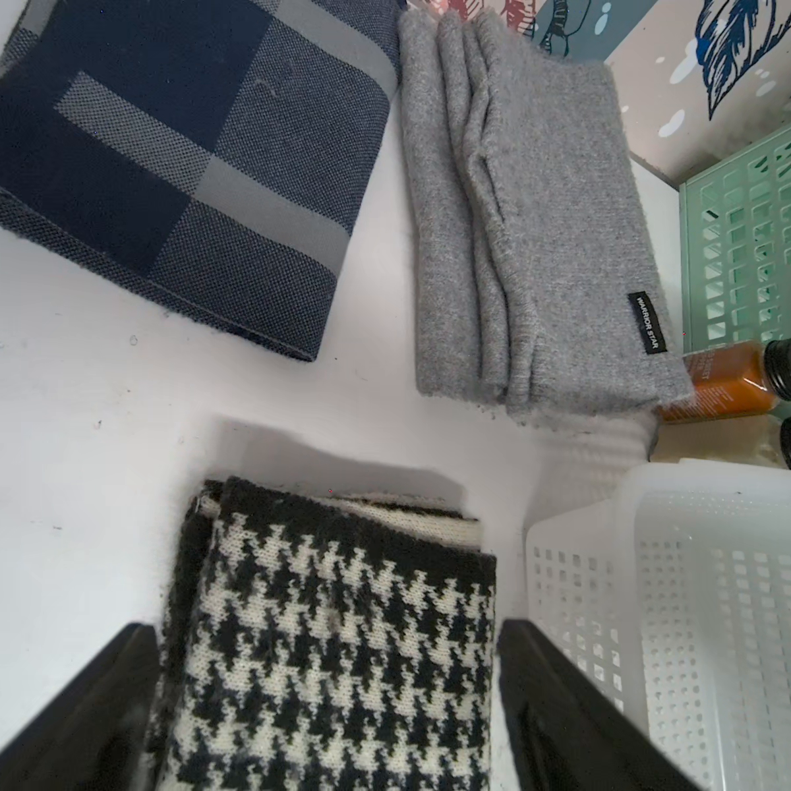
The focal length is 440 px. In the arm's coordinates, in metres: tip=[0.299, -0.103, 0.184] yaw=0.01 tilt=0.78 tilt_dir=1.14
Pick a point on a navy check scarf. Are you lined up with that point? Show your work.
Navy check scarf: pixel (170, 172)
Where the gripper would land, going straight down: (227, 562)
Gap right in the image: about -0.038 m
Gap up in the image: about 0.201 m
Image right, in the arm's axes = (cos(yaw), sin(yaw)) = (cos(0.01), sin(0.01)) = (1.000, 0.010)
Image up, in the arm's axes = (-sin(yaw), cos(yaw)) = (-0.010, 1.000)
Move = gap right * image right + gap up * image up = -0.038 * (1.000, 0.010) + 0.201 * (-0.010, 1.000) = (-0.040, 0.201) m
New position = tip + move = (0.299, -0.103) + (-0.040, 0.201) = (0.259, 0.098) m
Distance to move = sqrt((-0.040)^2 + 0.201^2) = 0.205 m
Lined up (within 0.02 m)? 0.205 >= 0.02, so no
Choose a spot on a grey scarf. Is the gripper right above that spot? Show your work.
Grey scarf: pixel (526, 225)
Where the gripper would land, going straight down: (227, 562)
Gap right in the image: about 0.200 m
Gap up in the image: about 0.203 m
Image right, in the arm's axes = (cos(yaw), sin(yaw)) = (cos(0.01), sin(0.01)) = (1.000, 0.010)
Image up, in the arm's axes = (-sin(yaw), cos(yaw)) = (-0.010, 1.000)
Move = gap right * image right + gap up * image up = 0.200 * (1.000, 0.010) + 0.203 * (-0.010, 1.000) = (0.198, 0.205) m
New position = tip + move = (0.299, -0.103) + (0.198, 0.205) = (0.497, 0.102) m
Distance to move = sqrt(0.198^2 + 0.205^2) = 0.285 m
Lined up (within 0.02 m)? 0.285 >= 0.02, so no
